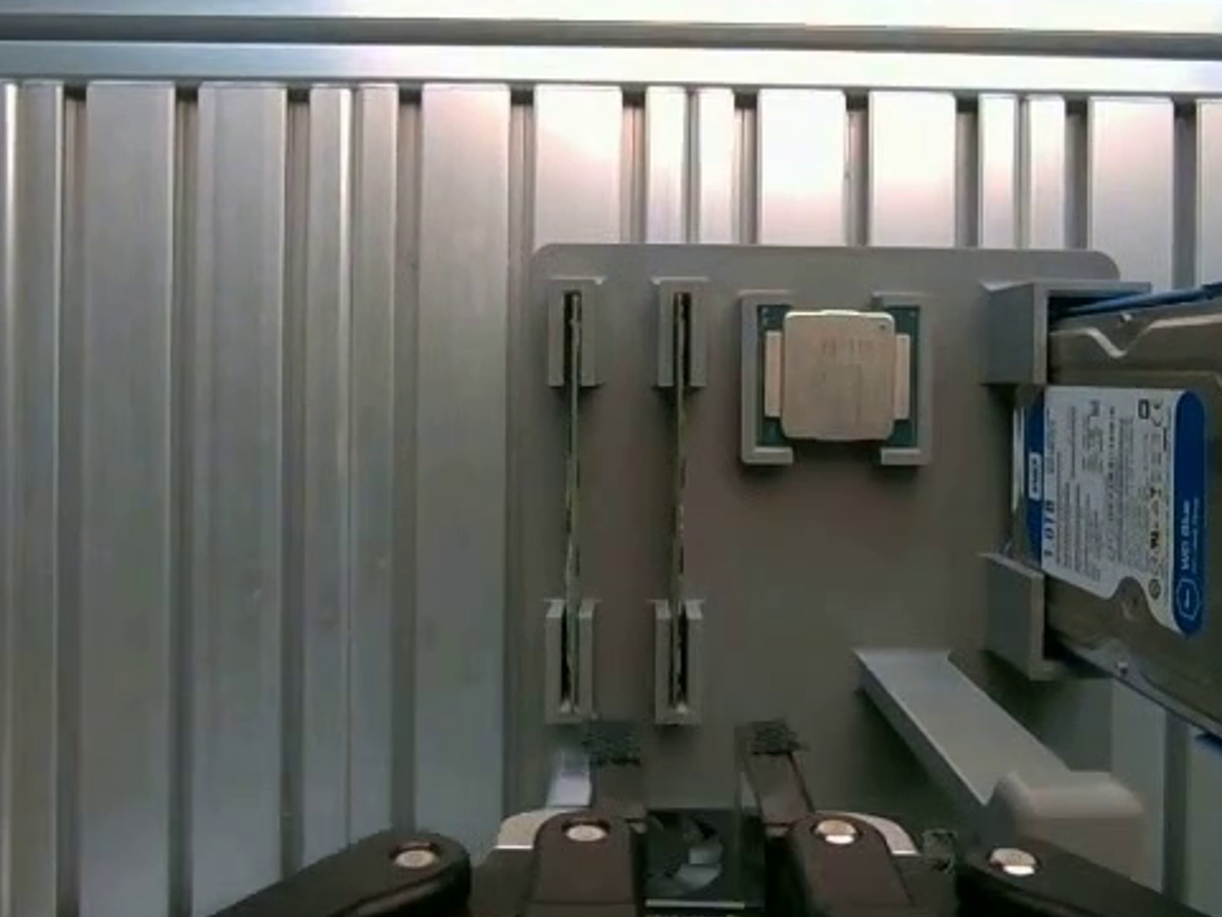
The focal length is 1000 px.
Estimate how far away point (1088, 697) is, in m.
0.353
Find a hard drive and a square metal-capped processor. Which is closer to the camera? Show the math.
Hard drive: pixel (1210, 544), depth ≈ 22.9 cm
Square metal-capped processor: pixel (837, 351), depth ≈ 33.6 cm
Comparison: 22.9 < 33.6
Answer: hard drive
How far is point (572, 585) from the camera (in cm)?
34.2
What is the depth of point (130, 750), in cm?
35.3
